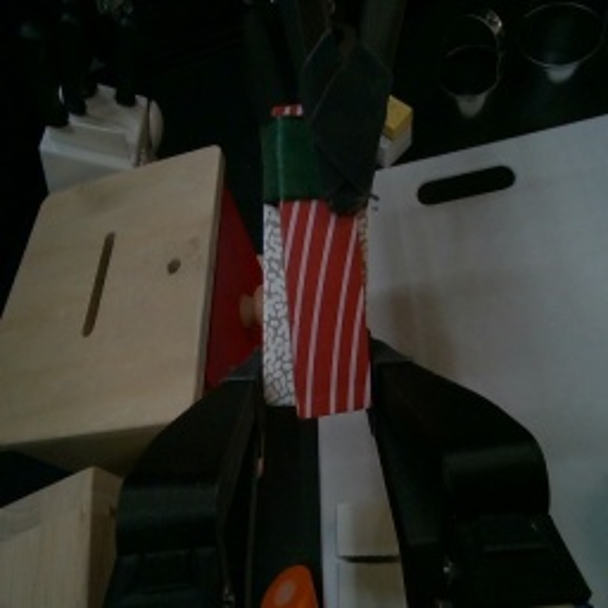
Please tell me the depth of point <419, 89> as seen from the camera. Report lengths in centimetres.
38.0 cm
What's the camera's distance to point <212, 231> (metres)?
0.226 m
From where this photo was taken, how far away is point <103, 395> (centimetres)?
19.6 cm
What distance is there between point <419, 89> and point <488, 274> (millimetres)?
175 mm
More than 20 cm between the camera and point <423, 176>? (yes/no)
yes
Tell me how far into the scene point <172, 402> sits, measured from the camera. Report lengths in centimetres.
18.6 cm
